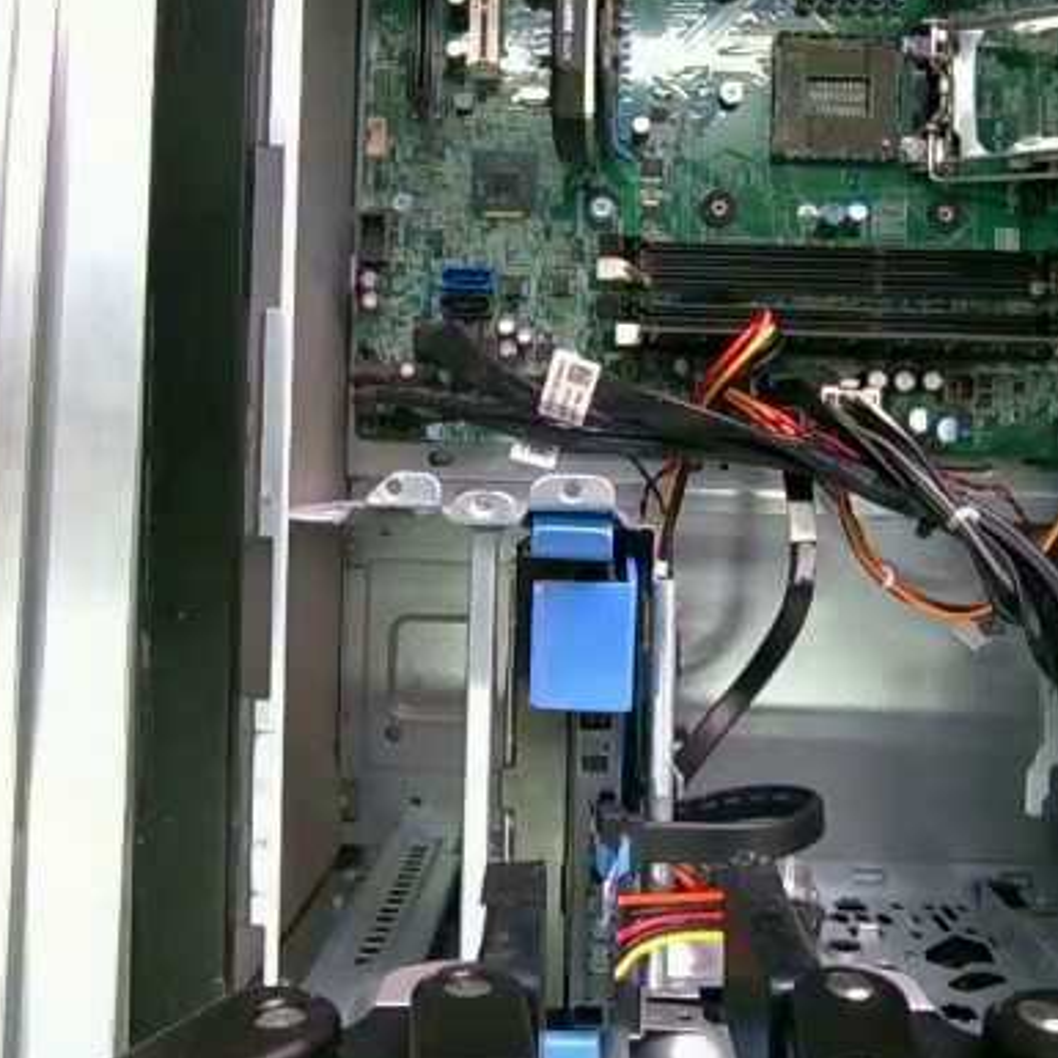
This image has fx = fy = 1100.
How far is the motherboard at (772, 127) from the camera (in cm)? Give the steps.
Physical size ≈ 22.7 cm
Endpoints: (364, 116), (1054, 135)
Size in pixels = sqrt((1054 - 364)^2 + (135 - 116)^2) = 690 px
Depth = focal length * physical size / size in pixels = 1100 * 22.7 / 690 = 36.2 cm
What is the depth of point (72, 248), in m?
0.38
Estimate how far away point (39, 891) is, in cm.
38.1
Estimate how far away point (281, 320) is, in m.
0.21
